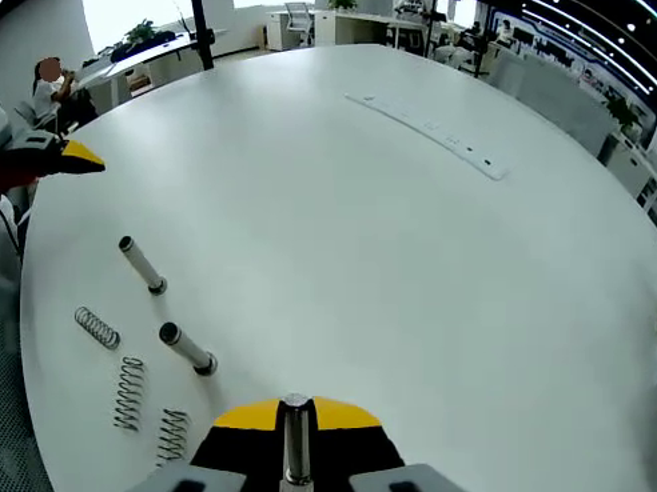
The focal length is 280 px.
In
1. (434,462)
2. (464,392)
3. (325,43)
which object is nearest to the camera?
(434,462)

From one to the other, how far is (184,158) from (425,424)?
38.1cm

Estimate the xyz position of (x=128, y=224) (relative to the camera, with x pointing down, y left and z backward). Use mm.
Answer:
(-27, 208, -242)

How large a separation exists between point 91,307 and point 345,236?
238 mm

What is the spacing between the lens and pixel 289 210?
0.850ft

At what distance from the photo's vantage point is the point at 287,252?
0.23 meters

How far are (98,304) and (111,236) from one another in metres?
0.08

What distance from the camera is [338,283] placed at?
8.32 inches

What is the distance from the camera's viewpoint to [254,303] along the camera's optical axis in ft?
0.64

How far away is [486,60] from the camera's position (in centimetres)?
256.3

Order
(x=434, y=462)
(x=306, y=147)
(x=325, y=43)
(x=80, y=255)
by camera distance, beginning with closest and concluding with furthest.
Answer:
(x=434, y=462) < (x=80, y=255) < (x=306, y=147) < (x=325, y=43)

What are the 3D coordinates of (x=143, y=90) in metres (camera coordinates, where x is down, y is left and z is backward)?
(-2.291, 2.501, -2.880)

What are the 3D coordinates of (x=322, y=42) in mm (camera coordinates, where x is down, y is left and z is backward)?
(-2814, -2, -3124)

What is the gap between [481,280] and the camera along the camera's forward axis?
221 mm

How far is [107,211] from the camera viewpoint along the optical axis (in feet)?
0.84

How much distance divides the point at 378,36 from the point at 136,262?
4.40 m

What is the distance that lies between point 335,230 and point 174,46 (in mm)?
897

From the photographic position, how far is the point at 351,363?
17.3 cm

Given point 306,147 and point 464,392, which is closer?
point 464,392

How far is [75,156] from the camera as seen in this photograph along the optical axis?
15.7cm

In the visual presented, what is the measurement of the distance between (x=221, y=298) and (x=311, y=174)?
6.54 inches

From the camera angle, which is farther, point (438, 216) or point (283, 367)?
point (438, 216)
